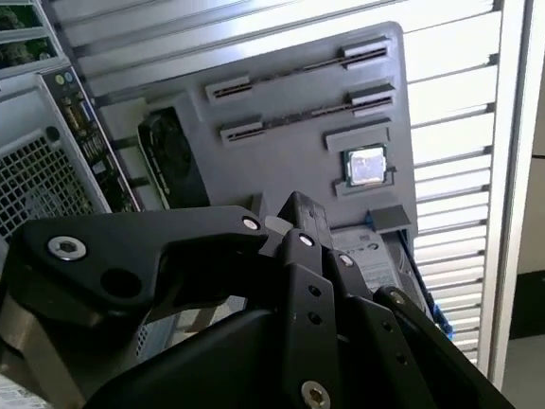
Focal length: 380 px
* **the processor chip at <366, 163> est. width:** 3.4 centimetres.
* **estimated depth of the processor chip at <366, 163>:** 33.2 centimetres.
